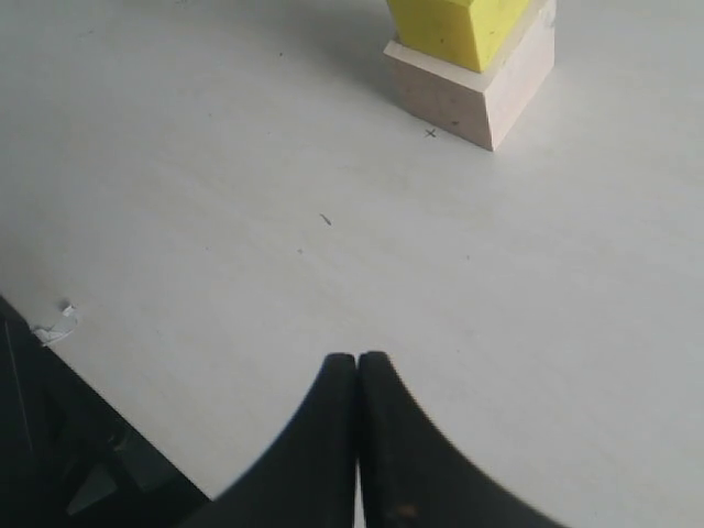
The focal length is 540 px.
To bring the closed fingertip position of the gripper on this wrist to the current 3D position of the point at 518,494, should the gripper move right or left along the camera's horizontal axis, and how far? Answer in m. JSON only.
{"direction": "right", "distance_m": 0.101}

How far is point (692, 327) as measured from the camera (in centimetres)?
33.1

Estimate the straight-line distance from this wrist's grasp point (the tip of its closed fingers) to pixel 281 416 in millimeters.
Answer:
295

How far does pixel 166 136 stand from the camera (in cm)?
51.4

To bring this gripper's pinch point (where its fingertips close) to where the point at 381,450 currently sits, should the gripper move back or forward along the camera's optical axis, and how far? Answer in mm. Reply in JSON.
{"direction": "back", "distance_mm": 41}

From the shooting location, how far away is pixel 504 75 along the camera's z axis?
34.7 cm

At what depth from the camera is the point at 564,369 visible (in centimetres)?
34.6

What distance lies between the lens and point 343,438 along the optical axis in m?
0.083

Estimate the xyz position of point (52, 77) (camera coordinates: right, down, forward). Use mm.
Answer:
(-322, -180, 592)

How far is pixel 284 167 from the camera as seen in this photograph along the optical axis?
1.514ft

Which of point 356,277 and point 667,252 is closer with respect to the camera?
point 667,252

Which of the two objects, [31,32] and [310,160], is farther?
[31,32]

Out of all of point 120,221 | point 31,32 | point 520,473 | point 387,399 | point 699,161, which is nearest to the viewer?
point 387,399

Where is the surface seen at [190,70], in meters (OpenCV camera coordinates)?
(-0.155, -0.168, 0.530)

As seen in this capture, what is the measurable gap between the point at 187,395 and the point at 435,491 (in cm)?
39.3

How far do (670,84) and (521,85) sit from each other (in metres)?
0.103

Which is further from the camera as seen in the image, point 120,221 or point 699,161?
point 120,221

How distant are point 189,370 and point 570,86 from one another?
1.188 ft

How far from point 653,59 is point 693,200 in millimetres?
109

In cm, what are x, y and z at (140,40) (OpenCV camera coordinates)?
(-21.7, -21.1, 56.5)

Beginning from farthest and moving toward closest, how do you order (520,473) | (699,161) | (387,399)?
(699,161), (520,473), (387,399)

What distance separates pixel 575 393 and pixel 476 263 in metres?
0.104

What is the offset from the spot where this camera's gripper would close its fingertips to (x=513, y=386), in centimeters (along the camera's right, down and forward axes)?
(10.4, 5.9, 23.3)

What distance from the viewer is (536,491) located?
331 mm

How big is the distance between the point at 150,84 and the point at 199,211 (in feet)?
0.528

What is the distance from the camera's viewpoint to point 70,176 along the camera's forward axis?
0.537 metres

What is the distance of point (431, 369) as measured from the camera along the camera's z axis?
37.2 cm
